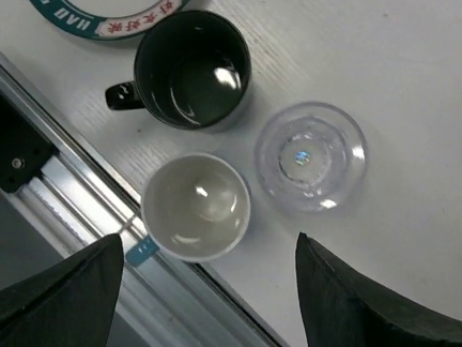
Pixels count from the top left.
(1) Horizontally in the image, which side of the dark mug is the gripper on?
Solution: right
(2) From what you can see on screen, is the dark mug up or down from the cup?
Solution: up
(3) Relative to the cup, is the gripper positioned on the left or the right in this image?
Solution: right
